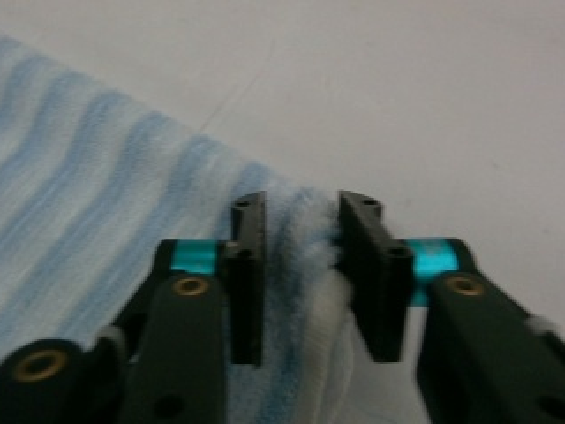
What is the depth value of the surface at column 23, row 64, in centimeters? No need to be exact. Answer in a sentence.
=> The z-distance from the camera to the surface at column 23, row 64 is 14 centimeters.
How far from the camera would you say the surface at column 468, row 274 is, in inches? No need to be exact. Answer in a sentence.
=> The surface at column 468, row 274 is at a depth of 3 inches.
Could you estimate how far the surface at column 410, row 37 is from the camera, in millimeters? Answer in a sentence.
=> The surface at column 410, row 37 is at a depth of 146 millimeters.
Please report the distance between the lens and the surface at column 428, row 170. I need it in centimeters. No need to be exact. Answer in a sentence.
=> The range from the camera to the surface at column 428, row 170 is 12 centimeters.
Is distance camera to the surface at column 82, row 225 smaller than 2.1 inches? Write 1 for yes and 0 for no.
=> 0
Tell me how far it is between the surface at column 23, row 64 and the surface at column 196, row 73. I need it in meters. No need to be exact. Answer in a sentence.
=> The direct distance between the surface at column 23, row 64 and the surface at column 196, row 73 works out to 0.06 meters.
